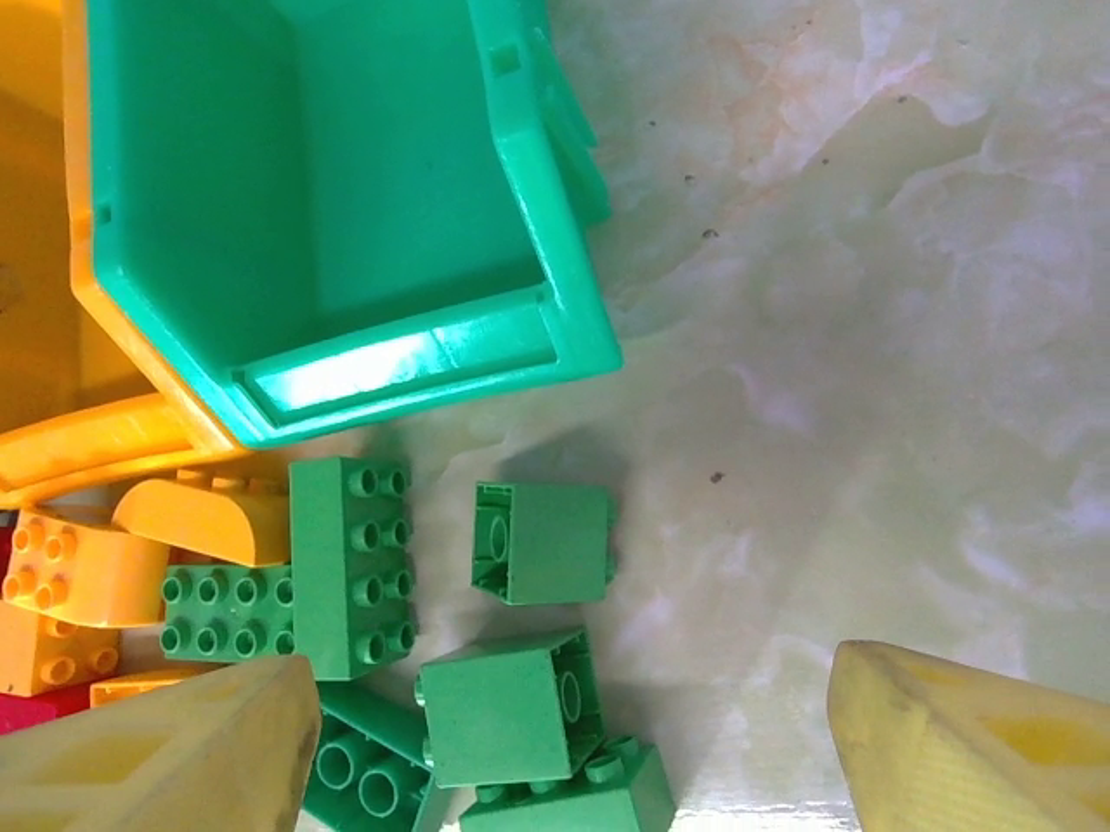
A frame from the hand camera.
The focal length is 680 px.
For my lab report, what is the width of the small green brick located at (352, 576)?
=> about 3.5 cm
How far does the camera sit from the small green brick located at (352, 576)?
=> about 19.6 cm
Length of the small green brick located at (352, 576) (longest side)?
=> about 6.3 cm
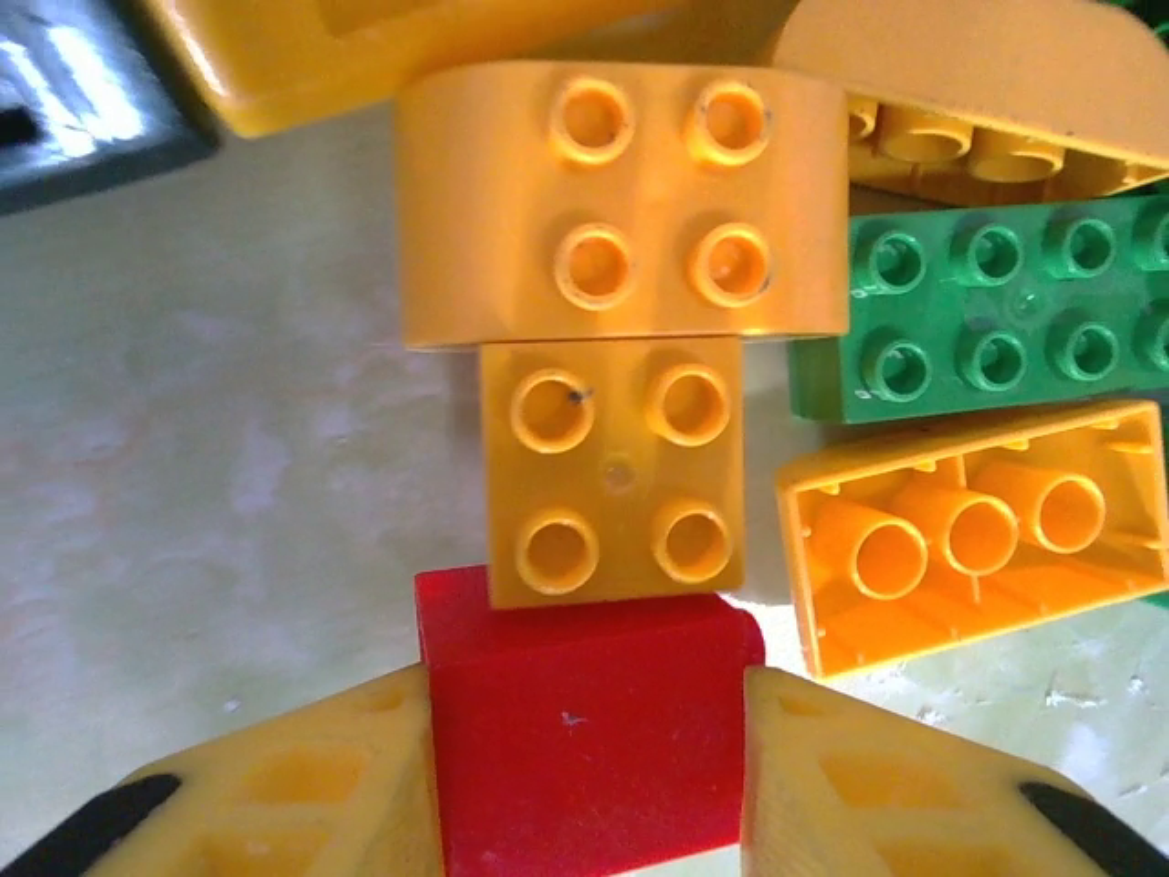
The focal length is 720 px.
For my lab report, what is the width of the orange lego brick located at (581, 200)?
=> about 3.0 cm
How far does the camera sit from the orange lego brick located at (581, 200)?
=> about 8.1 cm
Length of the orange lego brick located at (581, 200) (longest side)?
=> about 5.7 cm
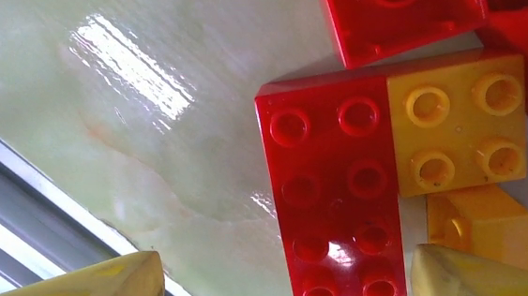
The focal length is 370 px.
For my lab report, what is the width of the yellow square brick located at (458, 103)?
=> about 3.1 cm
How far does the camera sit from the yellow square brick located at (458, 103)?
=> about 8.5 cm
